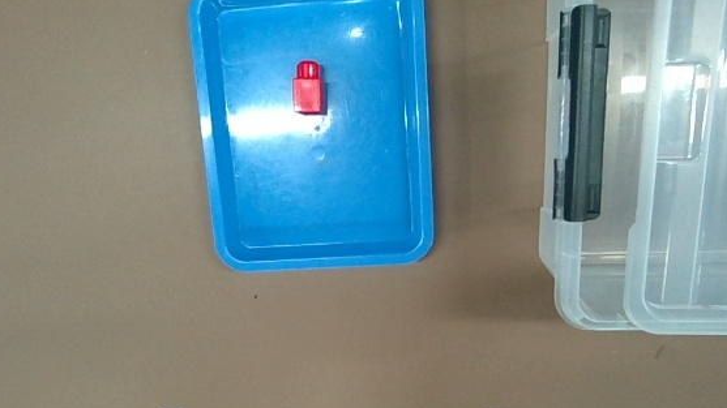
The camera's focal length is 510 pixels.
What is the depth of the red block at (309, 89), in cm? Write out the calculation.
Actual span ≈ 5.9 cm
Opposite edges: (309, 60), (309, 114)
Span in the image = 114 − 60 = 54 px
Depth = focal length × actual span / span in the image = 510 × 5.9 / 54 = 55.7 cm
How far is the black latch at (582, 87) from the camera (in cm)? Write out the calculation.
Actual span ≈ 17.7 cm
Opposite edges: (576, 222), (587, 5)
Span in the image = √((587 − 576)² + (222 − 5)²) = 217 px
Depth = focal length × actual span / span in the image = 510 × 17.7 / 217 = 41.6 cm
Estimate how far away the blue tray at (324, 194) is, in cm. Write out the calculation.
Actual span ≈ 26.2 cm
Opposite edges: (201, 127), (428, 112)
Span in the image = √((428 − 201)² + (127 − 112)²) = 227 px
Depth = focal length × actual span / span in the image = 510 × 26.2 / 227 = 58.9 cm
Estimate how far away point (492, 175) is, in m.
0.604
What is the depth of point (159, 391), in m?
0.679
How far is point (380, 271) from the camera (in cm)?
63.3
